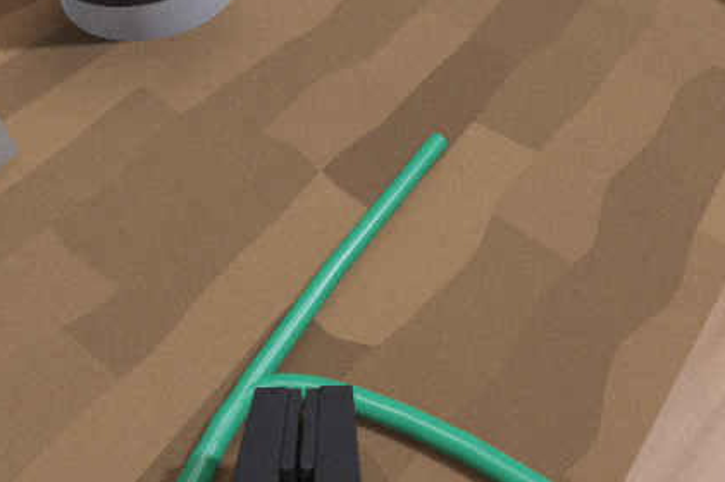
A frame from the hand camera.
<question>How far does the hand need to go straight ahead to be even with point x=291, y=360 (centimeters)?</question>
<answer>3.3</answer>
